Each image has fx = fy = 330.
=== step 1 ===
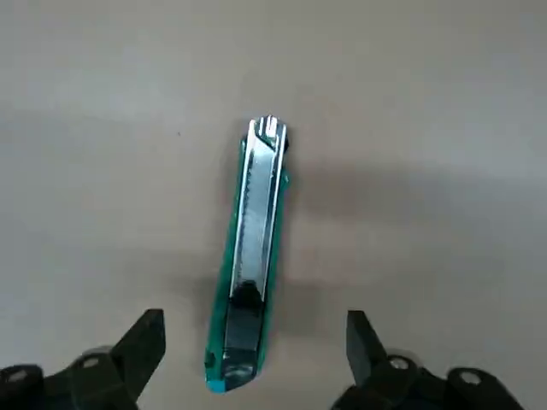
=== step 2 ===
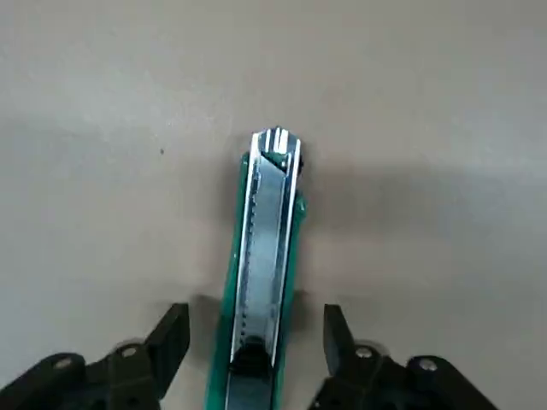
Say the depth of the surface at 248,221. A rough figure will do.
The surface at 248,221 sits about 140 millimeters away.
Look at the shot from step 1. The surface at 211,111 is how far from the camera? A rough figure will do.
It's 194 millimeters away.
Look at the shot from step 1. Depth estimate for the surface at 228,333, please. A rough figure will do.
About 195 millimeters.
